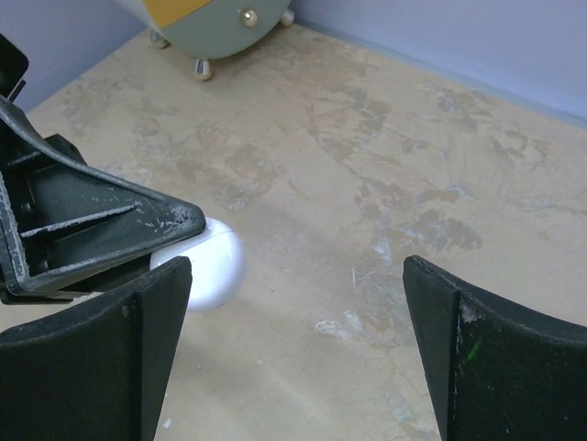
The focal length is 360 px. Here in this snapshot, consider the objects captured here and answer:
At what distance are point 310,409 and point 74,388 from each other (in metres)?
0.241

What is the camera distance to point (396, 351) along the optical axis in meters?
0.293

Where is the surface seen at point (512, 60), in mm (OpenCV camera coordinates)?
(241, -187, 404)

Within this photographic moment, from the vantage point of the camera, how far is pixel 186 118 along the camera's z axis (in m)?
0.468

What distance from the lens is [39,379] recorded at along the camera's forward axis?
64 millimetres

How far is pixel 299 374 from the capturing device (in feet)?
0.967

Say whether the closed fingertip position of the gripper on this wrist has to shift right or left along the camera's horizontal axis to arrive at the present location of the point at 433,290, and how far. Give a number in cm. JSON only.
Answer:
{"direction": "right", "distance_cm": 4.5}

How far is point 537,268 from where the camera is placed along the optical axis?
31.1 centimetres

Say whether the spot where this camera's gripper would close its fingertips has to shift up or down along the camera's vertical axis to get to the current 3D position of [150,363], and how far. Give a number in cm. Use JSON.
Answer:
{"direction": "down", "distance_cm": 2.7}

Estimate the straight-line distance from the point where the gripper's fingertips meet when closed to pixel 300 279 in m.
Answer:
0.190

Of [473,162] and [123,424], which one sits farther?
[473,162]

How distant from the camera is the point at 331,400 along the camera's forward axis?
28.2 cm

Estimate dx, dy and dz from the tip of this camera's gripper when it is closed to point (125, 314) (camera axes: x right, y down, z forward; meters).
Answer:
(-0.045, 0.008, -0.056)

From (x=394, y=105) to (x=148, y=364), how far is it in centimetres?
40.4

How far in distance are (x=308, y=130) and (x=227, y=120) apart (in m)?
0.107

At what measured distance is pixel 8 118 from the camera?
0.169 metres

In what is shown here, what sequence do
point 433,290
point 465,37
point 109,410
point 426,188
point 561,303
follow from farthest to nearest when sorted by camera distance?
point 465,37 → point 426,188 → point 561,303 → point 433,290 → point 109,410

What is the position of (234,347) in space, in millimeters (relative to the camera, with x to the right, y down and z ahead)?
(-57, 106, 313)

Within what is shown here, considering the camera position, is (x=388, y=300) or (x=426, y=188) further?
(x=426, y=188)

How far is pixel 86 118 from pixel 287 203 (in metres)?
0.332

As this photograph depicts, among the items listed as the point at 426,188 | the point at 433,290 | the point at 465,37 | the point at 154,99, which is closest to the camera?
the point at 433,290

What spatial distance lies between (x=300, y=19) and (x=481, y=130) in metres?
0.336

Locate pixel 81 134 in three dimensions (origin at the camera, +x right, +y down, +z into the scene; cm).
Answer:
(-29.5, -12.2, 48.1)

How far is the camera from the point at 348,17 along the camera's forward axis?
0.509m

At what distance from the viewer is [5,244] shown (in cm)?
15.5

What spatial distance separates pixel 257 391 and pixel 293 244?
135 mm
